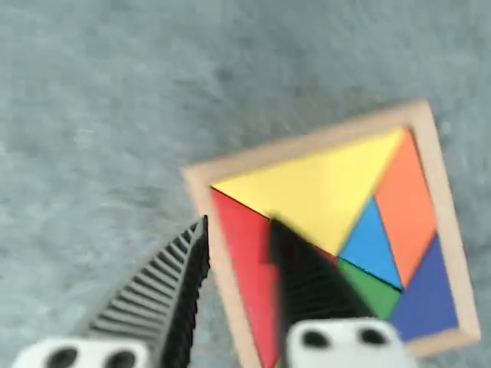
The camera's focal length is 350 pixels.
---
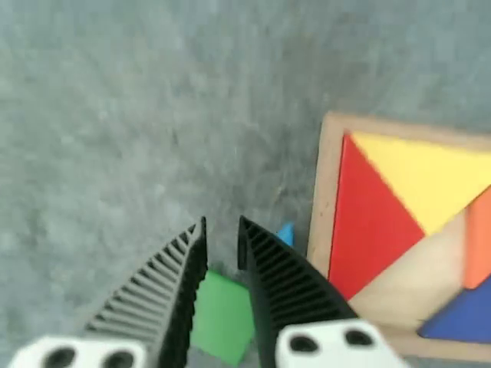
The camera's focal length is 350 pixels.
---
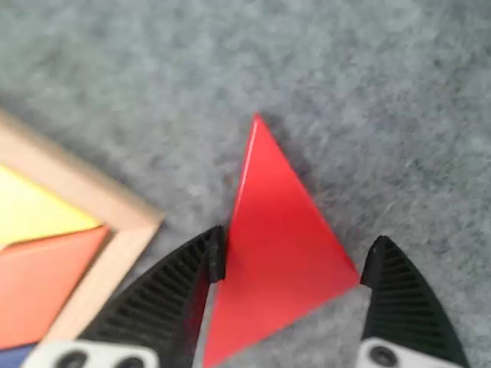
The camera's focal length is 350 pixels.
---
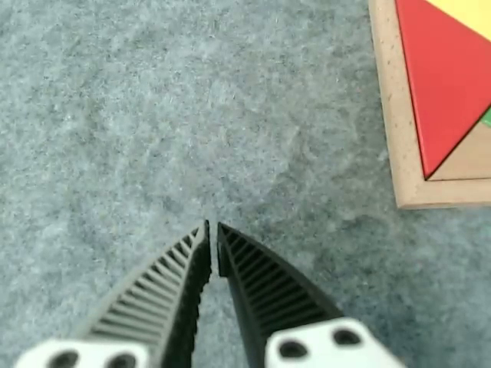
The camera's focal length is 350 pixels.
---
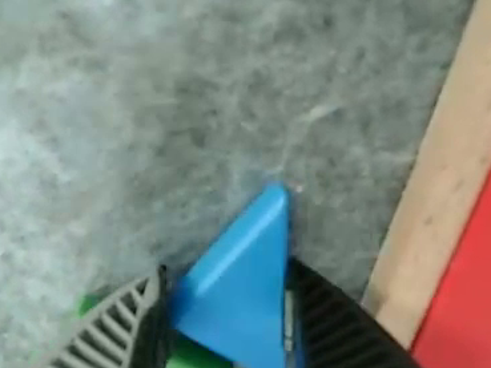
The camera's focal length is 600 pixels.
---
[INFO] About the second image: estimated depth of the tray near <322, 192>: 15.9 cm
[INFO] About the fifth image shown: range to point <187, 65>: 9.2 cm
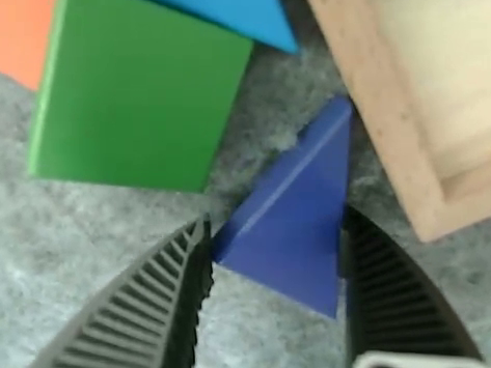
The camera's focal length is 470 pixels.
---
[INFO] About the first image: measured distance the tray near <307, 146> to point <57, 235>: 11.4 cm
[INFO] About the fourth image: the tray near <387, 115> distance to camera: 14.8 cm
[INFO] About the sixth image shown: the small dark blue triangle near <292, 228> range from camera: 11.1 cm
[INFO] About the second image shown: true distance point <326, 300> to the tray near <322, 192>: 7.9 cm
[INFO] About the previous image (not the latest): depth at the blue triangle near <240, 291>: 10.4 cm
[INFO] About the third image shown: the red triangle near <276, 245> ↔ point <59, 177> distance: 7.0 cm
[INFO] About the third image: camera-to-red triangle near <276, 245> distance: 11.5 cm
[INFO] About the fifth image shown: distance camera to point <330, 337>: 9.5 cm
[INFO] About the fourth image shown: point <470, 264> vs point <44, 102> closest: Point <470, 264>
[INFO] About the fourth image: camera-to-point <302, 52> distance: 15.8 cm
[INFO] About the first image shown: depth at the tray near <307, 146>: 14.0 cm
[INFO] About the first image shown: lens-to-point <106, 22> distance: 13.5 cm
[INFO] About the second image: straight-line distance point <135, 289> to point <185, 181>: 7.5 cm
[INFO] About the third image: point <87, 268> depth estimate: 11.6 cm
